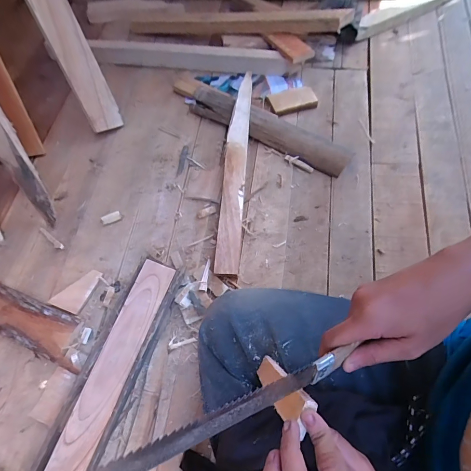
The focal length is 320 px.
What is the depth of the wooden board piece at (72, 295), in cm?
65.2
